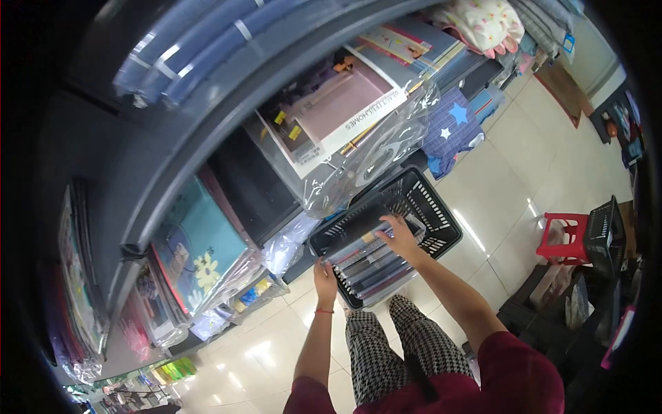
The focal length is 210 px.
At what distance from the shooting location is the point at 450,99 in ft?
1.885

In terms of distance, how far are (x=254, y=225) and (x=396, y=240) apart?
35.0cm

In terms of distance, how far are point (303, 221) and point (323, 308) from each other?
33.5cm

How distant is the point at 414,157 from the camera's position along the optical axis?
1.020 meters

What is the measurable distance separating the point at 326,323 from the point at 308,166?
367 millimetres

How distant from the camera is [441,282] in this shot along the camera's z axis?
1.217 feet

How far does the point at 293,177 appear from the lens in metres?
0.330

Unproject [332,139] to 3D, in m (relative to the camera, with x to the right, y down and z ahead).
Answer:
(0.005, -0.094, 0.299)

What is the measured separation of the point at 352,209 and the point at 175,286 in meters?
0.606

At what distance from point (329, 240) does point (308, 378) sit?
501mm

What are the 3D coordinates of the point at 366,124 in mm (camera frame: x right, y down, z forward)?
(55, -115, 290)

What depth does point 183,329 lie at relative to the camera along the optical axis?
1.452 feet

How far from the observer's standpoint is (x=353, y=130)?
293 millimetres

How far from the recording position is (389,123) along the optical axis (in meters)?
0.304

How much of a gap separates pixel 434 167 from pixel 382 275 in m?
0.422

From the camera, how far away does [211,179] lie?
0.514m

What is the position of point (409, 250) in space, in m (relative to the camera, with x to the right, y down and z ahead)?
(0.187, 0.110, 0.456)

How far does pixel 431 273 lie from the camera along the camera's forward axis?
398mm
